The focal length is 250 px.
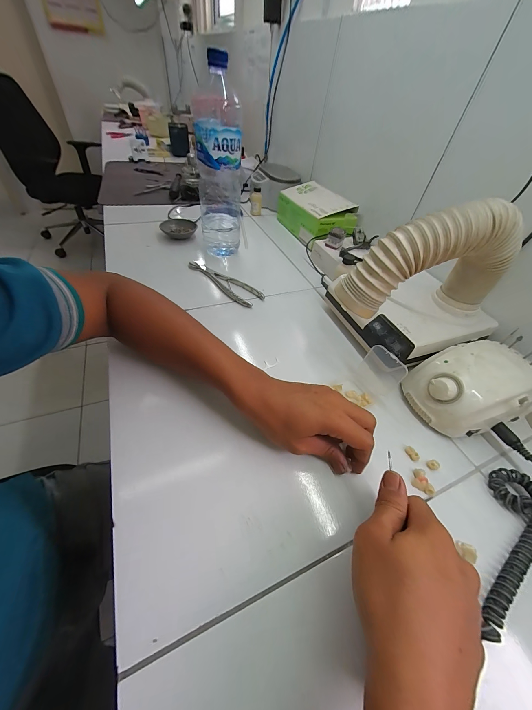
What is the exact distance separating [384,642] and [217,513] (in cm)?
16.4

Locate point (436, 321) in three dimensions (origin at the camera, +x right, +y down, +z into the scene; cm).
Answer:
(27.1, -5.3, 40.3)

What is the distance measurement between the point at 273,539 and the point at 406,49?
0.90m

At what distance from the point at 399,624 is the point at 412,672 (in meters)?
0.02

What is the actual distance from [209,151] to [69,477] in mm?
640

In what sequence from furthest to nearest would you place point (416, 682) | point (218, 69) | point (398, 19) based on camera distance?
1. point (398, 19)
2. point (218, 69)
3. point (416, 682)

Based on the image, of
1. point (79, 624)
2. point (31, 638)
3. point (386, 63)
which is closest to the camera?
point (31, 638)

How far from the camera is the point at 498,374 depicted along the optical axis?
0.31 meters

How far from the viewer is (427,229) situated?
10.70 inches

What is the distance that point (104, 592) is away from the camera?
16.46 inches

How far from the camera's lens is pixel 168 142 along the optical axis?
3.913ft

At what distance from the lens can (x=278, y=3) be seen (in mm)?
675

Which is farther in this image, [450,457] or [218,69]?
[218,69]

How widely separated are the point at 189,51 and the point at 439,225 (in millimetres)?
2299

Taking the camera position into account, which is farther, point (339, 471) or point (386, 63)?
point (386, 63)

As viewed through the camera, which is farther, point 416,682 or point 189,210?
point 189,210

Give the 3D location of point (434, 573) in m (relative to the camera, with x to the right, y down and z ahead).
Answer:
(0.113, 0.147, 0.170)

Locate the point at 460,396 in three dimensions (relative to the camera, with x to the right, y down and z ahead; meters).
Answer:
(0.240, 0.052, 0.312)

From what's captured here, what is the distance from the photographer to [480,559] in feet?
0.83

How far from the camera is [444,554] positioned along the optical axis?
0.18m

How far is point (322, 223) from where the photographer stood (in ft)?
2.00

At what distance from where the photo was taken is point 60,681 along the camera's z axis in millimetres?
324

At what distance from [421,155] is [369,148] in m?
0.15
